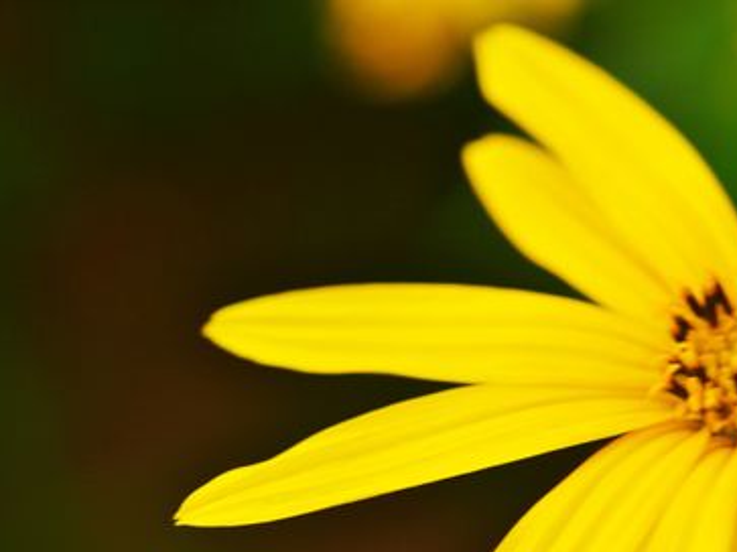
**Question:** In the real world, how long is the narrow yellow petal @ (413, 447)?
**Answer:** approximately 35 mm

